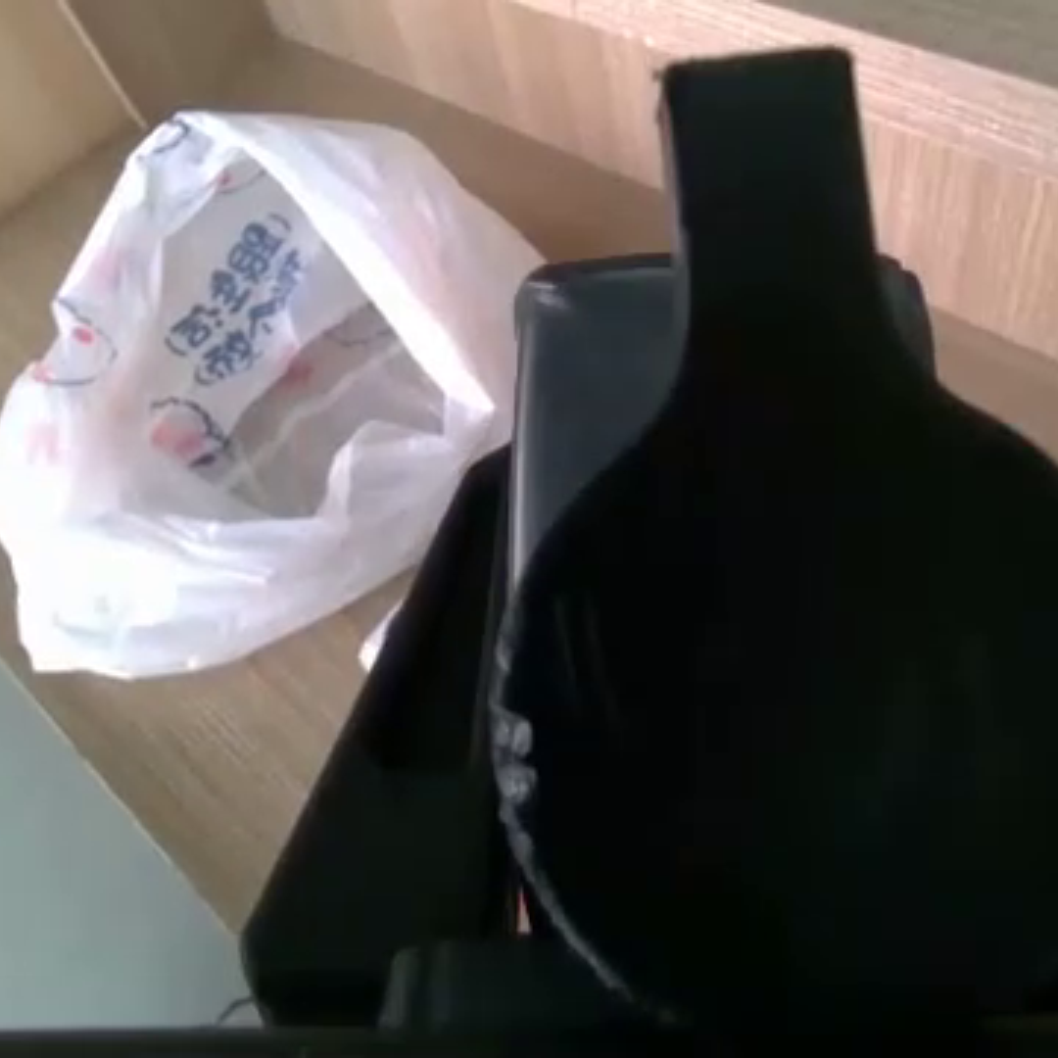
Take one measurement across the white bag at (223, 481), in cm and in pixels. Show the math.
True span ~ 30.0 cm
Opposite edges: (128, 673), (397, 134)
Span in the image = sqrt((397 - 128)**2 + (673 - 134)**2) = 602 px
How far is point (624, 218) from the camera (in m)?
0.617
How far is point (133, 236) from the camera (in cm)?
54.0
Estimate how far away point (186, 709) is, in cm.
48.5
